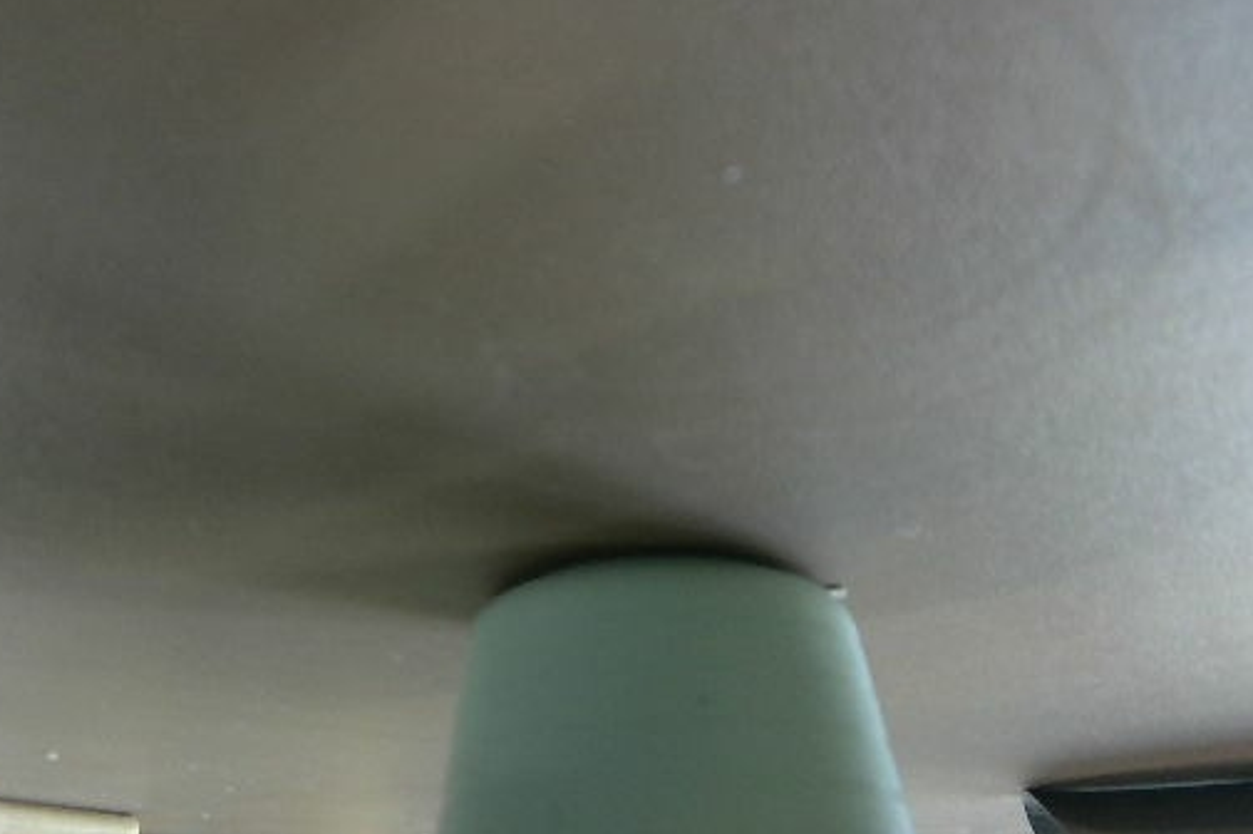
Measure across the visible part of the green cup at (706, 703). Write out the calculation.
True size ≈ 5.6 cm
Opposite edges: (460, 703), (877, 703)
Size in pixels = 877 − 460 = 417 px
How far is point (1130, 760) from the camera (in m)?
0.32
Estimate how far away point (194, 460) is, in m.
0.13
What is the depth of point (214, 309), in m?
0.10
